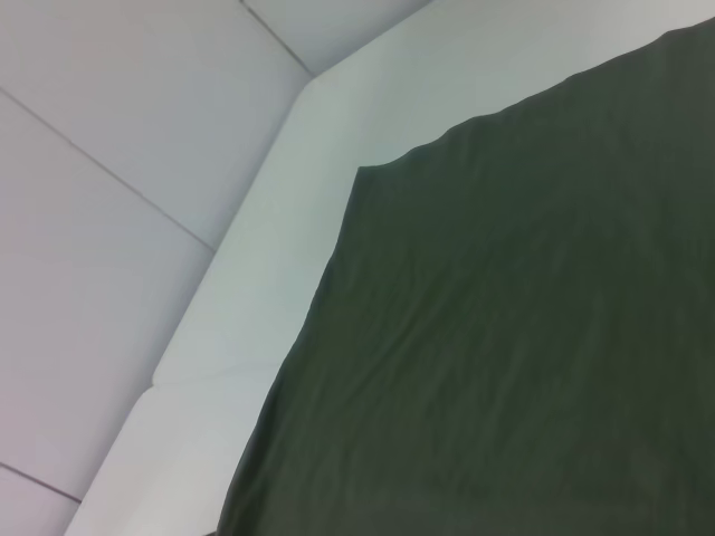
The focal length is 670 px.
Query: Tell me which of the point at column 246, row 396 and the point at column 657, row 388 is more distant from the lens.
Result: the point at column 246, row 396
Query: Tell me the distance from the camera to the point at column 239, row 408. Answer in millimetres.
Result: roughly 676 mm
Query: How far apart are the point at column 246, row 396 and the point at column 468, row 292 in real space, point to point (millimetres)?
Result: roughly 274 mm
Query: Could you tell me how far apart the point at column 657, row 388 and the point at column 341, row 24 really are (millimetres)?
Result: roughly 863 mm
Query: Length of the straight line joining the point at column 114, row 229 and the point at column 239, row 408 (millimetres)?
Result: roughly 377 mm
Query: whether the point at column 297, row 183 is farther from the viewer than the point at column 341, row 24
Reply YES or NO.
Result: NO
